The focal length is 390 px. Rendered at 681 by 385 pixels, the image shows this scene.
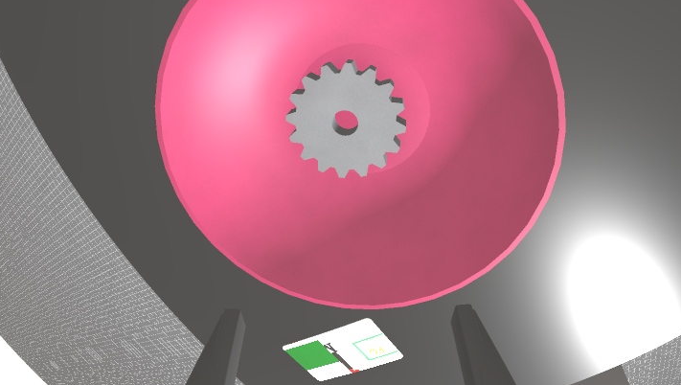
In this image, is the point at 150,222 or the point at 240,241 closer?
the point at 240,241

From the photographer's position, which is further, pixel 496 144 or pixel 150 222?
pixel 150 222

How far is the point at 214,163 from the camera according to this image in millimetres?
193

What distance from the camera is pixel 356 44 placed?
181 millimetres

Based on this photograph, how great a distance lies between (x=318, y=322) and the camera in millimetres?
283

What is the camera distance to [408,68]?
0.602 ft

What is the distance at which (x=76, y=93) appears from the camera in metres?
0.22

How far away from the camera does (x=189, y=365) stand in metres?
2.02

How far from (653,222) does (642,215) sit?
0.048 ft

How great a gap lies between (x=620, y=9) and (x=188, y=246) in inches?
12.40

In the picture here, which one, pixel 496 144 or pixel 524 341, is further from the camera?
pixel 524 341

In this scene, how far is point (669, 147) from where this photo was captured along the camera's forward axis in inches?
7.03

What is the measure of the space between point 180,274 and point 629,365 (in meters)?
2.33

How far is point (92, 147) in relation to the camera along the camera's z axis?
0.24 meters

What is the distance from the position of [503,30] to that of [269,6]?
0.10m

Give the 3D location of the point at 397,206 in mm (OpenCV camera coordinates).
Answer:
(32, 8, 213)

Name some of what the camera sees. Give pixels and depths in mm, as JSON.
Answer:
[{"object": "card", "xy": [344, 351], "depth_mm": 295}, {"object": "bowl", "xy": [453, 114], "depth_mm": 189}, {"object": "gear", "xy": [353, 99], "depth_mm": 184}]

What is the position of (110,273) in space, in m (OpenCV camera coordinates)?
(-1.198, 0.430, 1.750)
